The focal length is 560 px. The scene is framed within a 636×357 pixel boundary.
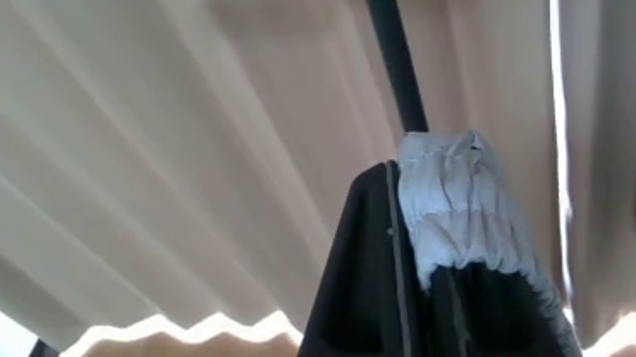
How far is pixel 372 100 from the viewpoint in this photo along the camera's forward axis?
0.762m

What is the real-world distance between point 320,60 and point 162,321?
3.173 ft

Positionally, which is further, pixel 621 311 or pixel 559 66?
pixel 621 311

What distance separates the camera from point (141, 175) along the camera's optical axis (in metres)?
0.976

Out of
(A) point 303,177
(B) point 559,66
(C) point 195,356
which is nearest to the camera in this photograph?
(B) point 559,66

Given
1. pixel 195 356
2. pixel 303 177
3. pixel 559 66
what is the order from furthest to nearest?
pixel 195 356, pixel 303 177, pixel 559 66

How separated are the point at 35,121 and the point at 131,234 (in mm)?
308

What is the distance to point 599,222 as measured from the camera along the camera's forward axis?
84.5 cm

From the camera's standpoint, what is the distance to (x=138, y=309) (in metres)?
1.376

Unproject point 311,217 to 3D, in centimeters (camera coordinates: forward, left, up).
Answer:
(99.5, 1.0, -6.9)

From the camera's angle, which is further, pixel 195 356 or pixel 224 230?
pixel 195 356

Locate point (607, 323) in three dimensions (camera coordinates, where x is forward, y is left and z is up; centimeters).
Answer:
(108.2, -59.3, -29.7)

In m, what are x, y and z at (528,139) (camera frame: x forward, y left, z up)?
(0.745, -0.288, 0.053)

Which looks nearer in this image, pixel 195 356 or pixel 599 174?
pixel 599 174

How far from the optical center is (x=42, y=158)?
0.979 m

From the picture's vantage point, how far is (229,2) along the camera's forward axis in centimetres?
68.2

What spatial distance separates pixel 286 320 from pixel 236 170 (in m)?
0.534

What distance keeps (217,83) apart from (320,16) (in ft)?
0.625

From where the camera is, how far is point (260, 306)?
1.292 metres

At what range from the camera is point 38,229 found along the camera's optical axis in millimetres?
1152

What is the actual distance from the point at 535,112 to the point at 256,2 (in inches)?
14.73

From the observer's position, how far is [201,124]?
85.7 centimetres

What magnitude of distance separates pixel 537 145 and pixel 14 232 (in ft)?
3.350
